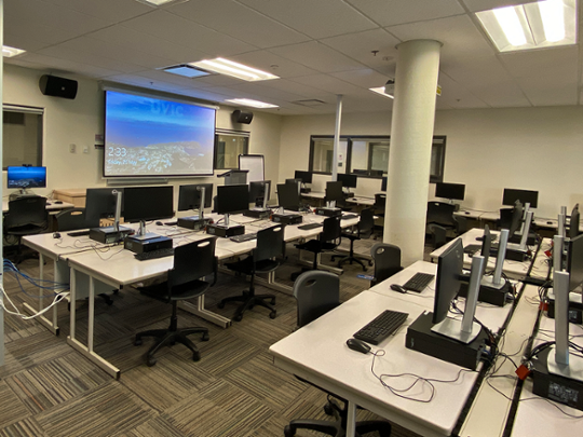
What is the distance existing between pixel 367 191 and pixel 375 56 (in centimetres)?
529

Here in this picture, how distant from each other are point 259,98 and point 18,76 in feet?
13.3

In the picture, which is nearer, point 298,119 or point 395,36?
point 395,36

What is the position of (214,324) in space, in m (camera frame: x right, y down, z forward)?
(-0.74, 1.01, 3.78)

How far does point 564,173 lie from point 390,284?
19.8 feet

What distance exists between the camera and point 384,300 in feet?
8.75

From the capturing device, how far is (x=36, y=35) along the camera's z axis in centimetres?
384

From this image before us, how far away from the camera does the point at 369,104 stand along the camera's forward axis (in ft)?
26.4

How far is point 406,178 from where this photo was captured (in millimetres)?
4084

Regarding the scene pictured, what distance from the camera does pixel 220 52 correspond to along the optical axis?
4.41m

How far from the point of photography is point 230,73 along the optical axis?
5597 millimetres

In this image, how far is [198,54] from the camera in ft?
14.8

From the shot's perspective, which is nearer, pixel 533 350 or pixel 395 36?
pixel 533 350

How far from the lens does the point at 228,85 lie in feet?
21.2

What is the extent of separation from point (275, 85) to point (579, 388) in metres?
5.60

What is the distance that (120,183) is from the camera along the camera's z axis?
7016mm

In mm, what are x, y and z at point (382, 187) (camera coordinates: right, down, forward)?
(1983, -686, 8977)

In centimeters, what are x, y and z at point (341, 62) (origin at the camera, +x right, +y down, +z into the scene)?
(57, -181, 467)

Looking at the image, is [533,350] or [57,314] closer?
[533,350]

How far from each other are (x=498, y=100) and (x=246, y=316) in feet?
18.8

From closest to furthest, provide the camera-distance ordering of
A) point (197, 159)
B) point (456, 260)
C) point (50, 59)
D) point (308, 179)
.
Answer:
point (456, 260) → point (50, 59) → point (197, 159) → point (308, 179)

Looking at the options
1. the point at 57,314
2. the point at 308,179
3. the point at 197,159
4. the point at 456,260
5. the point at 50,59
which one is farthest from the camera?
the point at 308,179

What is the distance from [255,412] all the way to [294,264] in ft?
11.3
